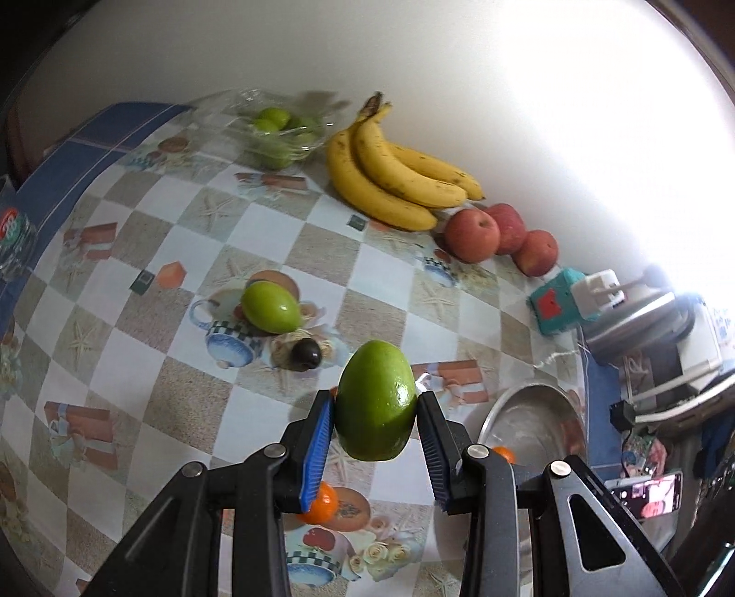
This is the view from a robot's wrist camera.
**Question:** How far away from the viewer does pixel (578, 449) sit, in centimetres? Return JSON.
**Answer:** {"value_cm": 28.6}

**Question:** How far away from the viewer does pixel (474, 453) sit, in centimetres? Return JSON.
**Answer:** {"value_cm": 7.5}

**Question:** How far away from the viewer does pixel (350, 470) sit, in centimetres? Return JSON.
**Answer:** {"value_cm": 21.1}

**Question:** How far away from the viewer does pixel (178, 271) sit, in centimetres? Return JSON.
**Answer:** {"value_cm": 21.7}

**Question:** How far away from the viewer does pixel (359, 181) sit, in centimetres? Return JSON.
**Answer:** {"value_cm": 30.1}

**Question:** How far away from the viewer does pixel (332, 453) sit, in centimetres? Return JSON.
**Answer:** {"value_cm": 21.3}

